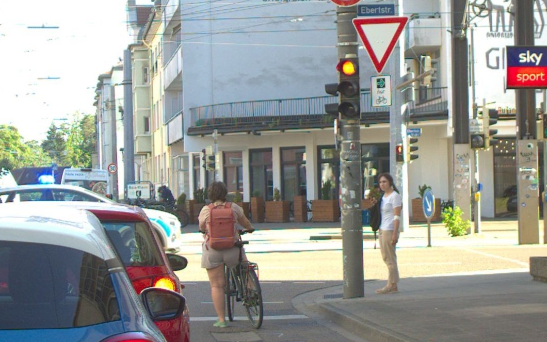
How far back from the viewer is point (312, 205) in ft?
220

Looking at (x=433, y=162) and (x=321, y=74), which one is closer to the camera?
(x=433, y=162)

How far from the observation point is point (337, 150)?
70.9m

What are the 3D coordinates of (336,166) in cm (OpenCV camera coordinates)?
(253, -15, 7079)

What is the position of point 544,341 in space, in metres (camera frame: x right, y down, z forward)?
(2.43, 1.51, 15.93)

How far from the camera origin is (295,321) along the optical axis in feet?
68.6

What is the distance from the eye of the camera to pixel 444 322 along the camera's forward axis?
60.1 feet

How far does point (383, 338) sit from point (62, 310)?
1273 cm

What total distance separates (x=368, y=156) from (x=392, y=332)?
170 feet

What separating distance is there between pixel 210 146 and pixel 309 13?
22.6 feet

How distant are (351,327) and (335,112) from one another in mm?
54651

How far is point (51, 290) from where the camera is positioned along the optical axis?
5.82m

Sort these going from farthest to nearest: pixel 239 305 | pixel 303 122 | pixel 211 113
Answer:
pixel 211 113, pixel 303 122, pixel 239 305

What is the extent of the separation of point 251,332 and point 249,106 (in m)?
54.4

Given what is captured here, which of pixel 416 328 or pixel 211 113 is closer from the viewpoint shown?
pixel 416 328

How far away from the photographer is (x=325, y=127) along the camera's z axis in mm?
67224

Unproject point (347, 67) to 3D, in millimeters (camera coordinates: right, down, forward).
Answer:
(3096, -4303, 74623)

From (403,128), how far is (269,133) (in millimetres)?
7312

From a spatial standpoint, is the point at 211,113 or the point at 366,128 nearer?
the point at 366,128

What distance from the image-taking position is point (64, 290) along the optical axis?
5.78 m

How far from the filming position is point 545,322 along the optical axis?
17.5m

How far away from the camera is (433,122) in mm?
64624

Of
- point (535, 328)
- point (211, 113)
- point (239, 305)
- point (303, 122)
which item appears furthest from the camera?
point (211, 113)
